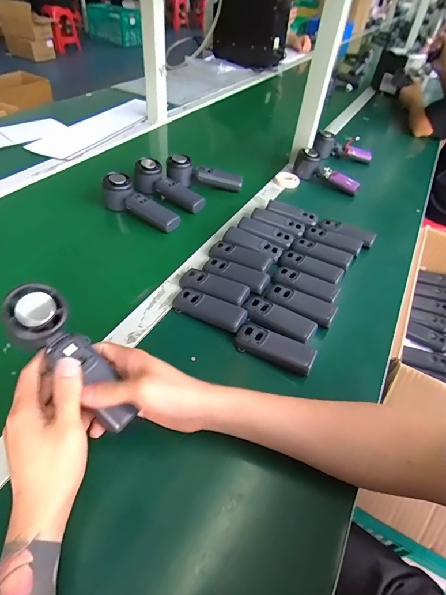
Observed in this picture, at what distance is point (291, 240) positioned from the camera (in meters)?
0.621

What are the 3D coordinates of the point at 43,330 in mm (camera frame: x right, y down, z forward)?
(-167, 30, 320)

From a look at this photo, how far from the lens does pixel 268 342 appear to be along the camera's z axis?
17.83 inches

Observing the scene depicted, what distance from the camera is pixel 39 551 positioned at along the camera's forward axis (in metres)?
0.252

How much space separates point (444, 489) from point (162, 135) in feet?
3.441

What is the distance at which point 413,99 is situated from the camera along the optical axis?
1.247 meters

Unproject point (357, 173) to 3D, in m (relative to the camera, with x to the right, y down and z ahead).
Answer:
(0.364, -0.334, 0.930)

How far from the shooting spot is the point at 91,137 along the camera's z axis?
917mm

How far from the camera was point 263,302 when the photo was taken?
501 mm

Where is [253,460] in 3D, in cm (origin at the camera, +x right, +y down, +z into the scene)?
(3.5, 18.6, 39.3)

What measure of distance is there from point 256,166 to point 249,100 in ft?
2.510

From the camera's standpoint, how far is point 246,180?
3.474 ft

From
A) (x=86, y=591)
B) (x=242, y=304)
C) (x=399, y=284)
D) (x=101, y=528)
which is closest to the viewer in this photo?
(x=86, y=591)

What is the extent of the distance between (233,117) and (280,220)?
120.4 centimetres

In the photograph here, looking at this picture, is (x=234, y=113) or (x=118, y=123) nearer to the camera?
(x=118, y=123)

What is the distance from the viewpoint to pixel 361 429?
0.329 m

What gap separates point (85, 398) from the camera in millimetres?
318

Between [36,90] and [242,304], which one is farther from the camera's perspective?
[36,90]

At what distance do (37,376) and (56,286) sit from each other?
68.3cm

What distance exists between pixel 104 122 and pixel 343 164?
0.673m

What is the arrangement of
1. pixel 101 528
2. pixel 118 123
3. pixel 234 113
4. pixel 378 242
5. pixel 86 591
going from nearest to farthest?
1. pixel 86 591
2. pixel 101 528
3. pixel 378 242
4. pixel 118 123
5. pixel 234 113

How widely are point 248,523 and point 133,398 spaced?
161 mm

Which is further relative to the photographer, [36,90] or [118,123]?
[36,90]
